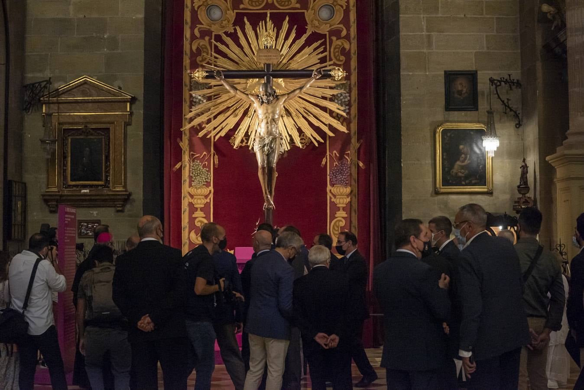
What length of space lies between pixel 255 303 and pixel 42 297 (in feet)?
5.56

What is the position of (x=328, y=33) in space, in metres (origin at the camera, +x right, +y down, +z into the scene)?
(0.56, -2.46, 12.06)

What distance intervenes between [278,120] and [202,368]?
5.62 m

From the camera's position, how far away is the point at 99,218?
11.4 m

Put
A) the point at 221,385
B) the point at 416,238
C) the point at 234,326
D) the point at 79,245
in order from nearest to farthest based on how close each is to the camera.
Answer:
the point at 416,238
the point at 234,326
the point at 221,385
the point at 79,245

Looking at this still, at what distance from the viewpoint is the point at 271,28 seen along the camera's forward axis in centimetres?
1185

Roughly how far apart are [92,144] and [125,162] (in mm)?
560

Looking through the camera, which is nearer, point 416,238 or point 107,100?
point 416,238

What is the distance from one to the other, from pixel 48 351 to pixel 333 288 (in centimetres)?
236

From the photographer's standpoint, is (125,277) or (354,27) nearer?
(125,277)

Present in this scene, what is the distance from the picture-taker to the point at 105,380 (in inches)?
255

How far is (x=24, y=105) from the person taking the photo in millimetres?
11531

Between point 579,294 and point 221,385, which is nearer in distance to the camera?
point 579,294

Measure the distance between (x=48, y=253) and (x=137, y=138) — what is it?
3055 mm

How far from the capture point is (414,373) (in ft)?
15.2

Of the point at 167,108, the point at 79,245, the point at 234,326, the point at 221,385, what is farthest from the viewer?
the point at 167,108

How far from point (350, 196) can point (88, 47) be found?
14.6 ft

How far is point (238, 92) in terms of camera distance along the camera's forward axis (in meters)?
11.0

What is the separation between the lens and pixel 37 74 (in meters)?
11.6

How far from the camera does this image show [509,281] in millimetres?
4691

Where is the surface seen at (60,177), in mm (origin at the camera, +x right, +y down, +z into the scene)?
(-3354, -260, 11469)

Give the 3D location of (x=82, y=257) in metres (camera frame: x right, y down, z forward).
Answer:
(-2.92, 0.87, 11.03)

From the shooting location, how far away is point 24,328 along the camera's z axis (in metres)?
5.98
